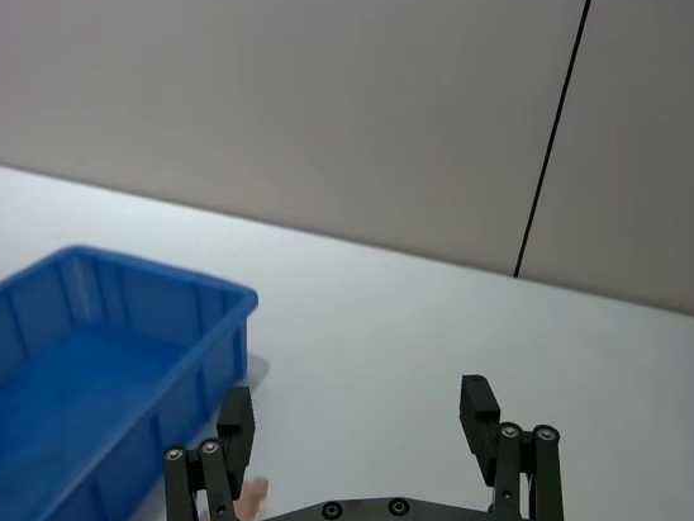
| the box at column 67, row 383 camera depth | 36.2 cm |
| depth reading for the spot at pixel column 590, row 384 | 40.2 cm |
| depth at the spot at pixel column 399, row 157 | 53.7 cm |
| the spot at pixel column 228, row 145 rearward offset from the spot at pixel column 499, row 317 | 11.8 cm |
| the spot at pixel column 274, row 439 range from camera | 34.0 cm |
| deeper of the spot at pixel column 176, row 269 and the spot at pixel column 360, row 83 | the spot at pixel column 360, row 83 |
